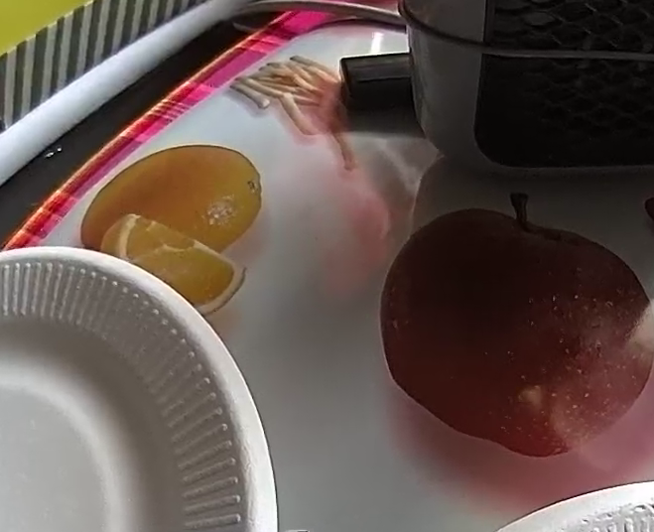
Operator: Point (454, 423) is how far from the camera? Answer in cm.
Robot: 15.1 centimetres
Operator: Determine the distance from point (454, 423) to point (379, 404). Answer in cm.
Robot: 2.0 centimetres
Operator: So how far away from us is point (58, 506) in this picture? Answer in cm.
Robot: 13.6 centimetres
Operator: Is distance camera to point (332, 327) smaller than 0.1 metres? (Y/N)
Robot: N
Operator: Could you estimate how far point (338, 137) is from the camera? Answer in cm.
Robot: 22.5 centimetres
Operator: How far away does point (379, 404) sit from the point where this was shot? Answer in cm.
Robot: 15.6 centimetres
